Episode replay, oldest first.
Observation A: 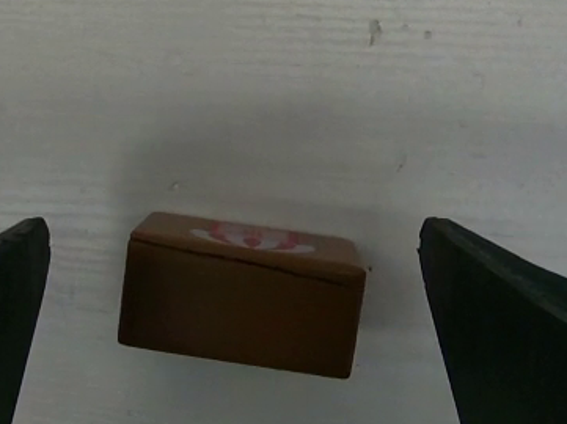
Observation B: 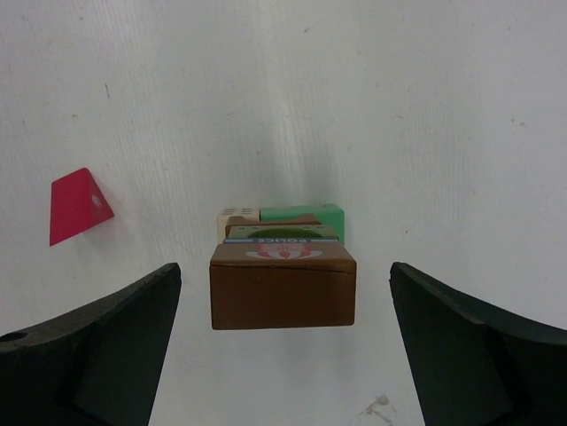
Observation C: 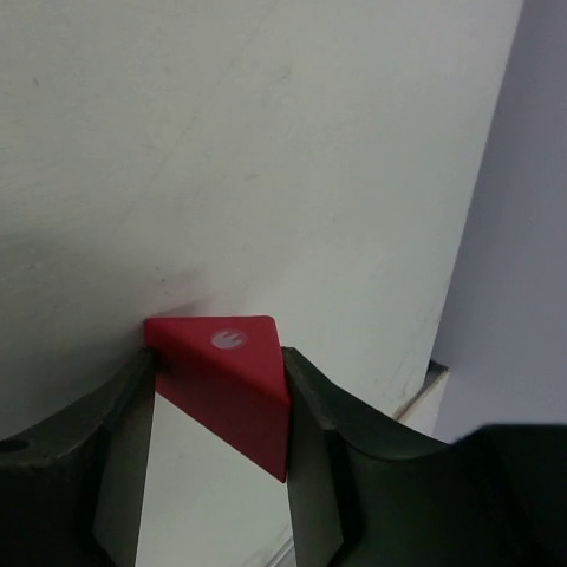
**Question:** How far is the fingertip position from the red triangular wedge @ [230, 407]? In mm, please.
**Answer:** roughly 28 millimetres

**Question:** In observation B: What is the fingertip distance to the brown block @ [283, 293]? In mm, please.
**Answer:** About 17 millimetres from the brown block @ [283, 293].

